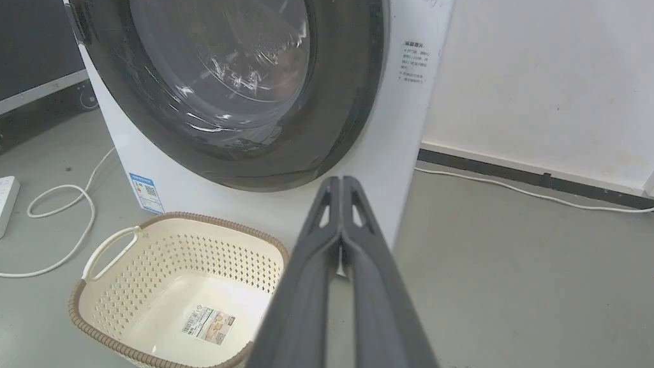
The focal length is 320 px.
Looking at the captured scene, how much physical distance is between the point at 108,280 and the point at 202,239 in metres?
0.161

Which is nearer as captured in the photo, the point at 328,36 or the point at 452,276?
the point at 328,36

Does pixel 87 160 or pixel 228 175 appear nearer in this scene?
pixel 228 175

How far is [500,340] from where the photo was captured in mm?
583

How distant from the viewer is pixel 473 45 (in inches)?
30.90

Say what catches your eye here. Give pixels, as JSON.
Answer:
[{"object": "glass", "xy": [220, 49]}]

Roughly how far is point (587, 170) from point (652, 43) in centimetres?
35.5

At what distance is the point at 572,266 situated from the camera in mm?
717

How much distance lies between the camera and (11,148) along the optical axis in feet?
3.372

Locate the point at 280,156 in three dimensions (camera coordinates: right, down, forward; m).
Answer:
(-0.067, -0.040, 0.447)

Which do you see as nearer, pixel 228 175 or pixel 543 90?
pixel 228 175

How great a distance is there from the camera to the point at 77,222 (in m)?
0.772

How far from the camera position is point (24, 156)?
990 mm

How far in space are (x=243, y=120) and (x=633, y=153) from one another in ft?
3.343

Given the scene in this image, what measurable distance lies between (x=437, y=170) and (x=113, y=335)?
90.6 cm

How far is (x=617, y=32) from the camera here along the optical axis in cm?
66.5

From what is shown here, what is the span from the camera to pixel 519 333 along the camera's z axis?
1.953 feet

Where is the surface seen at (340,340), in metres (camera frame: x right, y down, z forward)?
(0.024, 0.282, 0.573)
